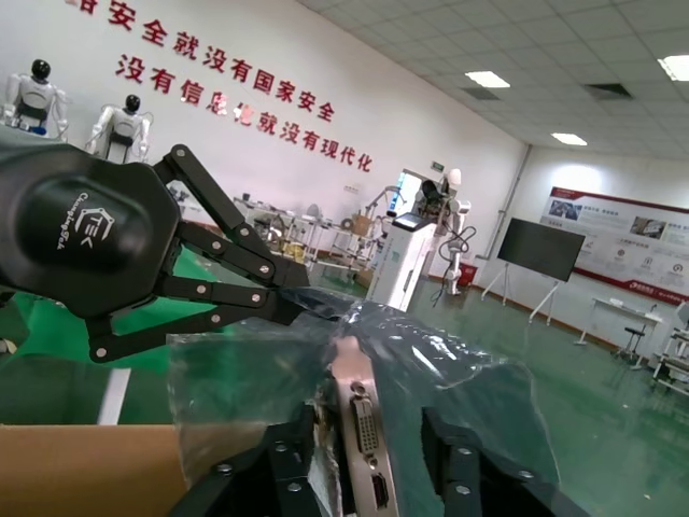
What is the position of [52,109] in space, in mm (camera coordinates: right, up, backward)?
(-2949, 1522, -4176)

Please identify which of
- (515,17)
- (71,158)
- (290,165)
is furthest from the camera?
(290,165)

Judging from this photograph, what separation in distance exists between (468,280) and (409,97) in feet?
10.811

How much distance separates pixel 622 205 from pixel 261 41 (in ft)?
18.632

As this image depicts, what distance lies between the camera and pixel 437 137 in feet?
21.881

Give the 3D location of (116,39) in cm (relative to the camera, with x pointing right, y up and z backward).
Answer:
(-250.5, 241.8, -454.3)

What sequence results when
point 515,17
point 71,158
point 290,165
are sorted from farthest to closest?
point 290,165
point 515,17
point 71,158

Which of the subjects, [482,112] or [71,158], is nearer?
[71,158]

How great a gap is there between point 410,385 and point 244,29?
19.032 feet

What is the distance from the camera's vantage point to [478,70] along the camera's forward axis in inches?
216.13

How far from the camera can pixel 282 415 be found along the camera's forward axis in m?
0.163

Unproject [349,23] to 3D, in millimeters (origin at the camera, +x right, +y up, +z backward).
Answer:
(32, 3037, -5344)

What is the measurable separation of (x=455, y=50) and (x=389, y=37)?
0.867 m

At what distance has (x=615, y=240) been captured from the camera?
20.756 ft

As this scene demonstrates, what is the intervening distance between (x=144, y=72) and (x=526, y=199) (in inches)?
239.84

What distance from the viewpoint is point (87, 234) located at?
0.537ft

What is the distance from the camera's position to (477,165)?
279.34 inches

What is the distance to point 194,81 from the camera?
4986 millimetres

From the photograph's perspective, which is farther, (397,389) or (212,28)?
(212,28)

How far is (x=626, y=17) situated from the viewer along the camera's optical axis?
3.614m

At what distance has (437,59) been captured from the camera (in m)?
5.589

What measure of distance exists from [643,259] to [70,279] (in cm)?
736.3

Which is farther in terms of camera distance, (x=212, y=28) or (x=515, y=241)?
(x=515, y=241)
